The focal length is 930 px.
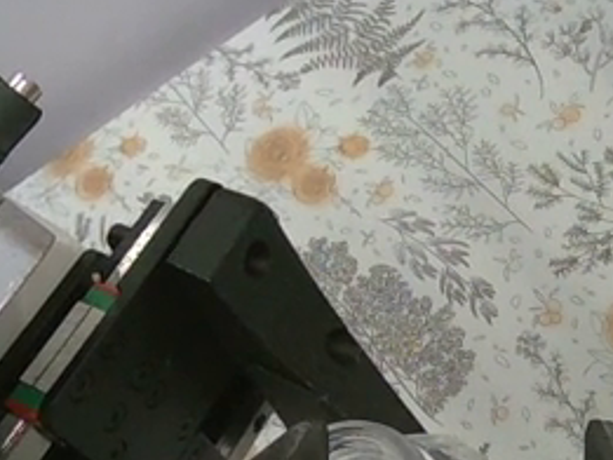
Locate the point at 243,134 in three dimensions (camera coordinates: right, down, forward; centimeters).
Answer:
(-4.3, -6.6, 68.2)

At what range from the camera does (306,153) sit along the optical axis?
653 millimetres

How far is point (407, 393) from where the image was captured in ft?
1.774

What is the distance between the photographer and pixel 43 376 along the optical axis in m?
0.186

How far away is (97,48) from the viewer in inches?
28.61

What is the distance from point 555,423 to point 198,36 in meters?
0.428

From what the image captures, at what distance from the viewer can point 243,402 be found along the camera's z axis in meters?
0.236

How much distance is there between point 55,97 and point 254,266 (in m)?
0.574

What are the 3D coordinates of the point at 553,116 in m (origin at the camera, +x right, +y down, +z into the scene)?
(0.161, -0.075, 0.598)

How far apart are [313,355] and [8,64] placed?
1.807 feet

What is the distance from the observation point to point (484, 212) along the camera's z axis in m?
0.582

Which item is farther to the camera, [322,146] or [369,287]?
[322,146]

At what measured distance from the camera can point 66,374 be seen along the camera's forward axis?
0.184 metres

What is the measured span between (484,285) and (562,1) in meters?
0.222

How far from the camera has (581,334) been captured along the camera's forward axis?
0.519 m

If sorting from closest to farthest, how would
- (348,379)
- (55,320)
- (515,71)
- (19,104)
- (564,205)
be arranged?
(19,104)
(55,320)
(348,379)
(564,205)
(515,71)

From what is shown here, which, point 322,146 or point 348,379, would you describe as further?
point 322,146

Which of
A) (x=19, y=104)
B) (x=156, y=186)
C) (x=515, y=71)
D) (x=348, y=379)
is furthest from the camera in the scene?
(x=156, y=186)

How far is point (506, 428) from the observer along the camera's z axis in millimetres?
508

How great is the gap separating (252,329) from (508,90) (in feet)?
1.517

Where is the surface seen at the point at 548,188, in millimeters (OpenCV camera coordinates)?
(152, -27, 573)

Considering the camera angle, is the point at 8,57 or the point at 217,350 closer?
the point at 217,350

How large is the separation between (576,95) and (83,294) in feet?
1.550
